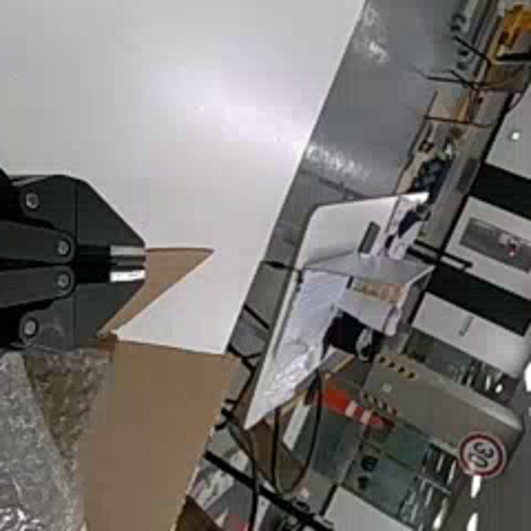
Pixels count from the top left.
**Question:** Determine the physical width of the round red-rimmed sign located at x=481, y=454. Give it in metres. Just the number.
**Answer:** 0.4

